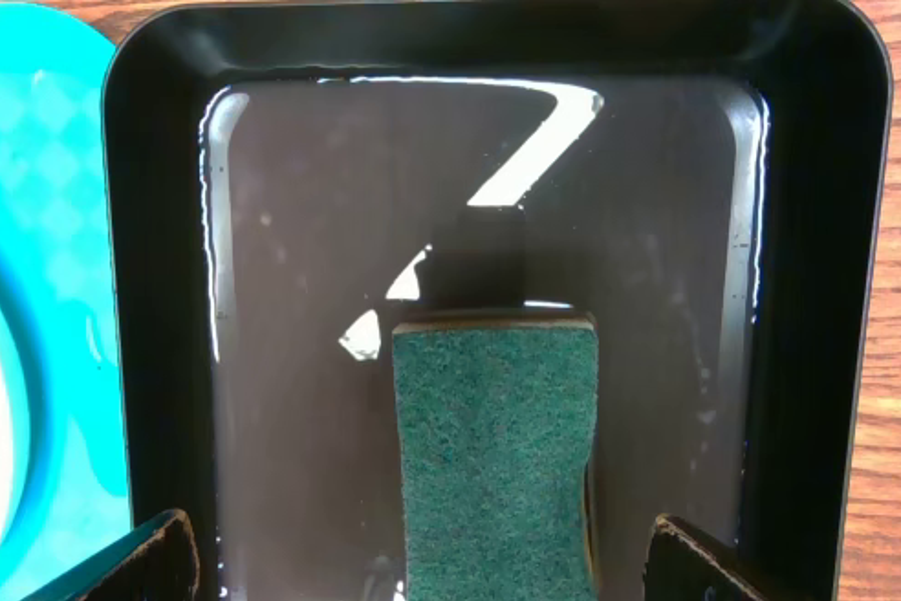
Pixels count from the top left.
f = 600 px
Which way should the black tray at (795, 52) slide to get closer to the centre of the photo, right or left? left
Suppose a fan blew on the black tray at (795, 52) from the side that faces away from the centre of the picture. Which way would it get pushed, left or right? left
